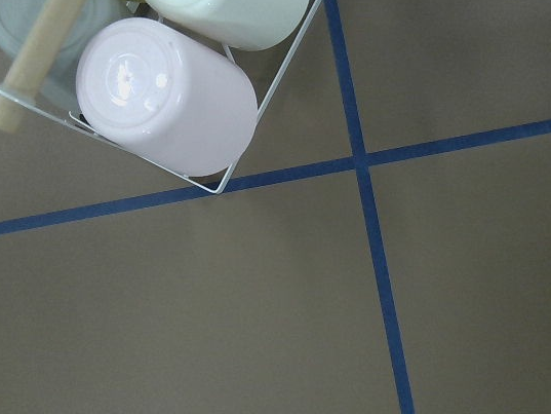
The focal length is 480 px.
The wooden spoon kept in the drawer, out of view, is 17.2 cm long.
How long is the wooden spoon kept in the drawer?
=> 17.2 cm
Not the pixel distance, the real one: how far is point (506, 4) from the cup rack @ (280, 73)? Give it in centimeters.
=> 17.7 cm
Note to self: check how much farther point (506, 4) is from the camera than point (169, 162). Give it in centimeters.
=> 10.5 cm
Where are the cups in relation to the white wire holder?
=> The cups are lying inside the white wire holder.
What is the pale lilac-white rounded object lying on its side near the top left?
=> It is a cup.
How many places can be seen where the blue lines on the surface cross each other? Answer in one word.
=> One
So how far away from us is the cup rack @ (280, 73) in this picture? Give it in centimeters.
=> 36.7 cm
